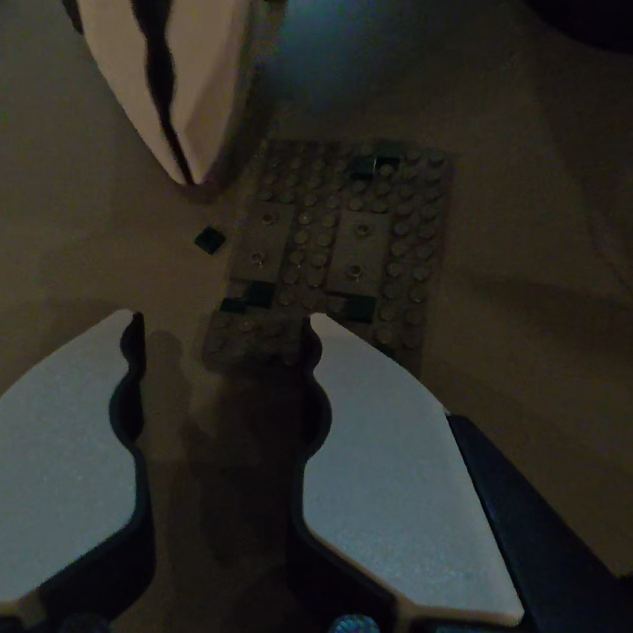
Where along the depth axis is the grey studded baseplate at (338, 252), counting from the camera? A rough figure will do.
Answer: 0.18 metres.
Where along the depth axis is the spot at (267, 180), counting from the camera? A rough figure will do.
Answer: 0.20 metres.
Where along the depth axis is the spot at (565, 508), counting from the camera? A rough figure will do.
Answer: 0.15 metres.
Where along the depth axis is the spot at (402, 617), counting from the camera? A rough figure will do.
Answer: 0.06 metres.
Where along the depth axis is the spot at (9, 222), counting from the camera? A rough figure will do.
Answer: 0.19 metres.
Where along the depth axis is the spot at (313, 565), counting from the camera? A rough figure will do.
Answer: 0.07 metres.
